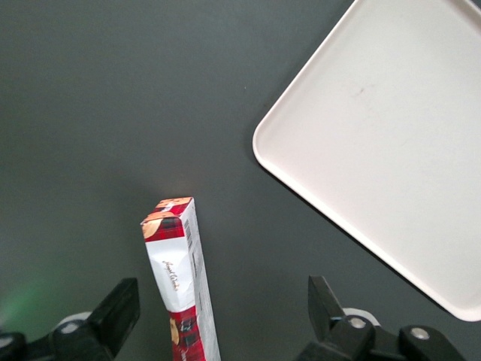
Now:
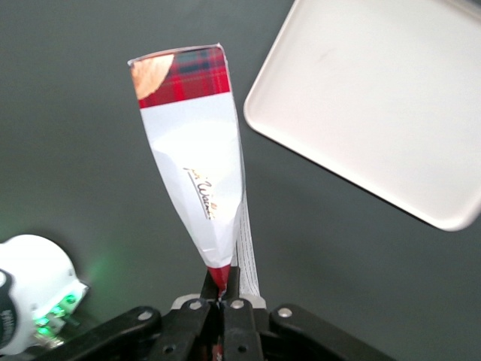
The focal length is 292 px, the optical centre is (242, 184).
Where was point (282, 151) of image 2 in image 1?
[289, 196]
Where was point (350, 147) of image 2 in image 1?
[369, 206]
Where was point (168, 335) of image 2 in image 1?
on the gripper
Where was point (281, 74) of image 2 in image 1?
[305, 103]
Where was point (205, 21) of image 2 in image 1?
[224, 18]
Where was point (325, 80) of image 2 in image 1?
[355, 122]
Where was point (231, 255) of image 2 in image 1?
moved
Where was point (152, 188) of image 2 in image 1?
[114, 213]
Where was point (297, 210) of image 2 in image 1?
[292, 268]
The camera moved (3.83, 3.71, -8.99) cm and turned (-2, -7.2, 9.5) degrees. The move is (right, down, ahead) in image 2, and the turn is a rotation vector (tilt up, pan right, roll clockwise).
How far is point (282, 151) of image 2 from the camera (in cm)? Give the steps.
In image 1: (289, 196)
Lens distortion: small
Without the rotation = (289, 196) rotated by (2, 7.2, -9.5) degrees = (328, 175)
Disparity in x = 328 - 282 = 46 px
Pixels from centre = 328 - 242 = 86 px
Depth = (focal length · move right - pixels from centre · move ahead) / disparity = (292 · 3.83 - 86 · (-8.99)) / 46 = (1118.36 - (-773.14)) / 46 = 1891.5 / 46 = 41.1 cm
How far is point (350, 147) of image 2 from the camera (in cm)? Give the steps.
In image 1: (369, 206)
Lens distortion: small
Without the rotation = (369, 206) rotated by (2, 7.2, -9.5) degrees = (416, 171)
Disparity in x = 416 - 350 = 66 px
Pixels from centre = 416 - 242 = 174 px
Depth = (focal length · move right - pixels from centre · move ahead) / disparity = (292 · 3.83 - 174 · (-8.99)) / 66 = (1118.36 - (-1564.26)) / 66 = 2682.62 / 66 = 40.6 cm
